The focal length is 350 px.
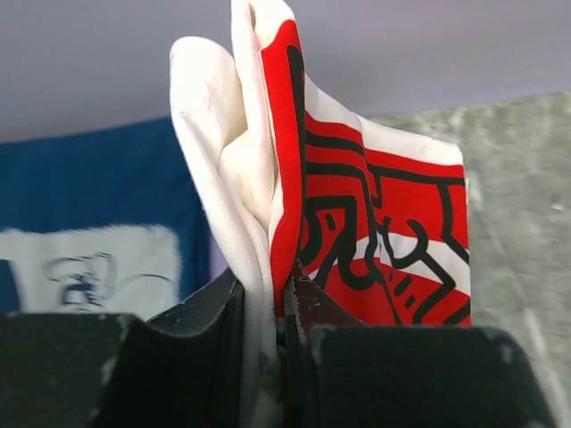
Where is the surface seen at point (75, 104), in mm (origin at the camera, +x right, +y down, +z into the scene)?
(-153, -82, 254)

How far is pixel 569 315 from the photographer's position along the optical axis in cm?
24.9

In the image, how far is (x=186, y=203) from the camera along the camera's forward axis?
26.3 cm

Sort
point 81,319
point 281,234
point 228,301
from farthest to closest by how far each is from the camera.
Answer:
point 281,234 → point 228,301 → point 81,319

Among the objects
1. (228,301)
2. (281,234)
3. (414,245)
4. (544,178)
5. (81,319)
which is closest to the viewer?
(81,319)

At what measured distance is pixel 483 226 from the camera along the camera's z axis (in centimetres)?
26.8

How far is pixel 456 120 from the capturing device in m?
0.288

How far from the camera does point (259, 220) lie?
0.387 ft

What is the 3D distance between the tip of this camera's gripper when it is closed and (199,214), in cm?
13.0

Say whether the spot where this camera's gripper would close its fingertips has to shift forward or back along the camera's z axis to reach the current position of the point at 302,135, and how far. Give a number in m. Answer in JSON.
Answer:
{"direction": "back", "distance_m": 0.026}

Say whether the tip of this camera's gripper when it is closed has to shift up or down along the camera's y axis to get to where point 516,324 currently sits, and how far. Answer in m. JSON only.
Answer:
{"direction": "down", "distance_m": 0.061}

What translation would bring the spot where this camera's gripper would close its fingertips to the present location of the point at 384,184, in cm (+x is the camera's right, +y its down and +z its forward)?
(7.7, -4.1, 9.9)

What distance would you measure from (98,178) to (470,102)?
0.306m

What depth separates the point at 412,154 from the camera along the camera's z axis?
25.9cm

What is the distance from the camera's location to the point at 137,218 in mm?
260

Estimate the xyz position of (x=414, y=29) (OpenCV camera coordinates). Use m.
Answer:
(0.077, -0.110, 0.204)

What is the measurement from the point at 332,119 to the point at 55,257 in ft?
0.726

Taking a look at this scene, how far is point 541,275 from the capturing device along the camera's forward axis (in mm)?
257

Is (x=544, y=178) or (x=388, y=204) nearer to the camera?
(x=388, y=204)

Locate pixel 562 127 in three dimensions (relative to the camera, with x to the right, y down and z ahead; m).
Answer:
(0.224, -0.071, 0.278)

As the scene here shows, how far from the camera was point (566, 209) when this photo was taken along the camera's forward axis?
0.868 ft

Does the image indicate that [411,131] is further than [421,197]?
Yes

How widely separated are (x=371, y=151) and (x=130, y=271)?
195 millimetres

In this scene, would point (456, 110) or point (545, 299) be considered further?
point (456, 110)

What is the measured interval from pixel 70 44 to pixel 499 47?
264 millimetres

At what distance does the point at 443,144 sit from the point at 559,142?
0.099m

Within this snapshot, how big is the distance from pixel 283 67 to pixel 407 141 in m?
0.164
